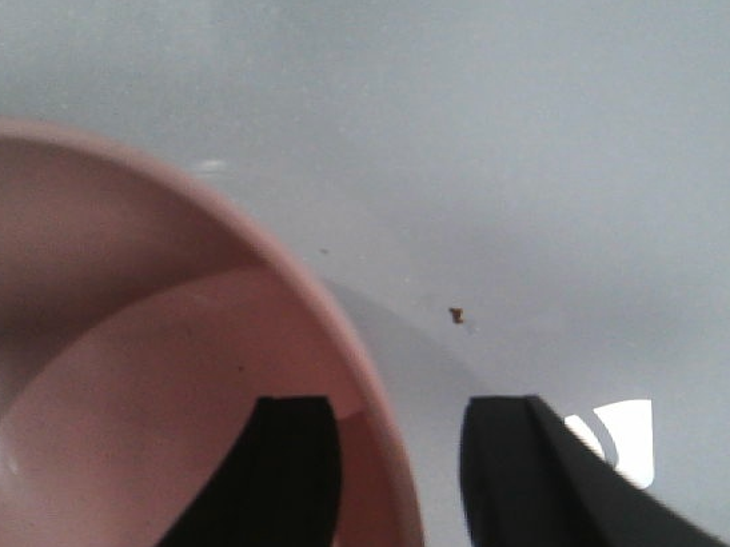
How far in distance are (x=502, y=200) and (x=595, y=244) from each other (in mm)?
23

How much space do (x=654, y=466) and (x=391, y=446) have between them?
0.197 feet

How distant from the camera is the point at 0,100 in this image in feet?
0.518

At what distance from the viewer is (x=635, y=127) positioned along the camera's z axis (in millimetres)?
142

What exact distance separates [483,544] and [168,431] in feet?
0.259

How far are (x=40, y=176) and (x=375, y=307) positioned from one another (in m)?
0.072

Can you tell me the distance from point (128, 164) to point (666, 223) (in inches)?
4.83

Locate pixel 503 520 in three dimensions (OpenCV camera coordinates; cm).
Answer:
(1.8, 3.2, 8.5)

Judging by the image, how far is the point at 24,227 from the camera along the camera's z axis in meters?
0.126

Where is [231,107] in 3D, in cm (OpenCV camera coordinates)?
(-3.1, -3.8, 15.2)

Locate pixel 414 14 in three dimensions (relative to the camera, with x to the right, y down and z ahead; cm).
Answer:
(1.1, -5.8, 14.5)

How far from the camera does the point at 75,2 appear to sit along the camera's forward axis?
15.4cm

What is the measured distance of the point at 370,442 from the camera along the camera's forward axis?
0.149 metres

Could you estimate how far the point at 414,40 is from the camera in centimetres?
14.6

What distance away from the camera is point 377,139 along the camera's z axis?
14.8 cm

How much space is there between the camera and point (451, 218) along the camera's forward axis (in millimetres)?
148

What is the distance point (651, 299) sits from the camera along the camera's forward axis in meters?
0.144

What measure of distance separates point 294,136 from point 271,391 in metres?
0.058
